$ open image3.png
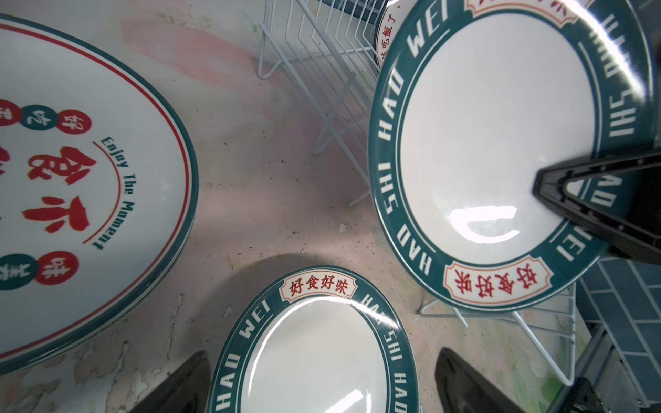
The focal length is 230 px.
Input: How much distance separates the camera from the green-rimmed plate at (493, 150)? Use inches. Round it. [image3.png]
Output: 6 inches
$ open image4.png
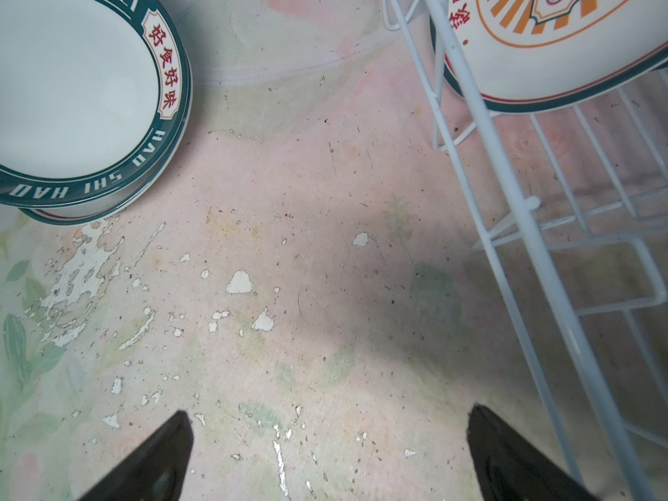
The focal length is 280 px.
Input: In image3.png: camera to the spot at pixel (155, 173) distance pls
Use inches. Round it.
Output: 7 inches
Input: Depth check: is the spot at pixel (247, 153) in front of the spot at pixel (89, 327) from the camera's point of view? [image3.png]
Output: no
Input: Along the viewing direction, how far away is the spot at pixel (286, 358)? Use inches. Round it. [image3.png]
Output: 8 inches
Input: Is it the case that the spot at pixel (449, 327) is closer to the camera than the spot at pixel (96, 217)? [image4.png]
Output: yes
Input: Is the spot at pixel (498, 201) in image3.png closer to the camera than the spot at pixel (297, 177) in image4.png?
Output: yes
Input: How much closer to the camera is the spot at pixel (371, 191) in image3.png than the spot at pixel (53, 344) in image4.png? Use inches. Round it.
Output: 5 inches
